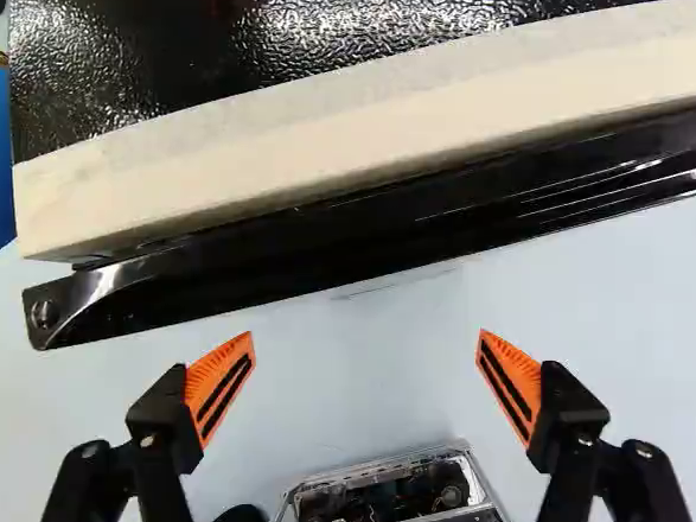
real distance the pale strip at pixel (376, 127) to the spot at (331, 172): 2.9cm
camera distance difference the spot at (121, 443) vs the spot at (161, 80): 77.8cm
the spot at (51, 40) distance to camera: 16.2cm
distance the spot at (51, 40) to the spot at (108, 250): 12.3cm
range the spot at (248, 132) to the spot at (121, 443): 125.3cm
